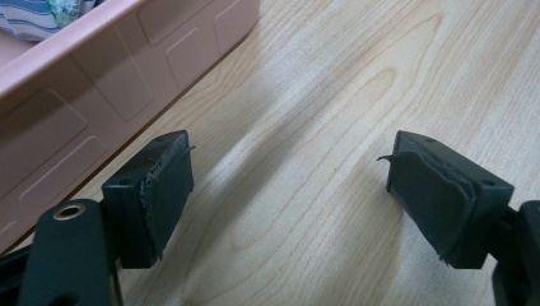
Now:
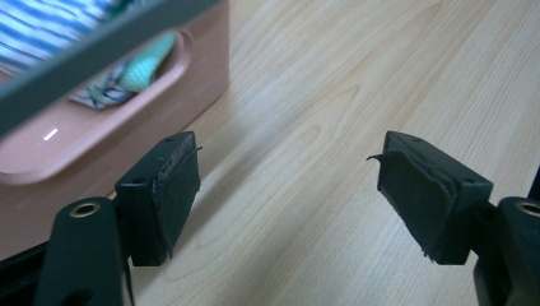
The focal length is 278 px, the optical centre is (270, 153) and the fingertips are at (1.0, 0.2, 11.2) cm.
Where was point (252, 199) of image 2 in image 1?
[310, 173]
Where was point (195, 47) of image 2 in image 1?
out of view
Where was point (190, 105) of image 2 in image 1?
[209, 35]
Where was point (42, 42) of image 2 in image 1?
out of view
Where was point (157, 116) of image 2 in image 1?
[157, 42]
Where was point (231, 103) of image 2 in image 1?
[264, 43]
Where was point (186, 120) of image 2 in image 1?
[205, 64]
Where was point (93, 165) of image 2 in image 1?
[56, 118]
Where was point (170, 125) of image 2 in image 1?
[179, 65]
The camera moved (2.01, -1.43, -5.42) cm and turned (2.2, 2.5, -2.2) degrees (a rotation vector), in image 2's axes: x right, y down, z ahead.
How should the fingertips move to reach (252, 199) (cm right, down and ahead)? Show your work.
In image 1: (310, 173)
Lens distortion: small
Corrected for the turn = (310, 173) rotated by (-2.2, -2.5, 2.2) degrees = (297, 185)
Shift in x = 297 - 252 = 45 px
Pixels from centre = 297 - 270 = 27 px
Depth = (focal length × move right - pixels from centre × move ahead) / shift = (278 × 2.01 - 27 × (-5.42)) / 45 = (558.78 - (-146.34)) / 45 = 705.12 / 45 = 15.7 cm
Right of the camera = (x - centre x) × depth / focal length = (252 - 270) × 15.7 / 278 = -1.0 cm
Down from the camera = (y - centre y) × depth / focal length = (199 - 153) × 15.7 / 278 = 2.6 cm
From the fingertips = (right, down, depth) - fingertips = (-1.0, 2.6, 15.7) - (1.0, 0.2, 11.2) = (-2.0, 2.4, 4.5) cm
Is that point where the fingertips would close? no
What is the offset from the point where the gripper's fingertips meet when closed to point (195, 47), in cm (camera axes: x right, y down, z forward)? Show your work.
In image 1: out of view, so can't triangulate
Depth by eye ≈ 13.4 cm
Right of the camera = (x - centre x) × depth / focal length = (195 - 270) × 13.4 / 278 = -3.6 cm
Down from the camera = (y - centre y) × depth / focal length = (47 - 153) × 13.4 / 278 = -5.1 cm
From the fingertips = (right, down, depth) - fingertips = (-3.6, -5.1, 13.4) - (1.0, 0.2, 11.2) = (-4.6, -5.3, 2.2) cm
Is that point where the fingertips would close? no
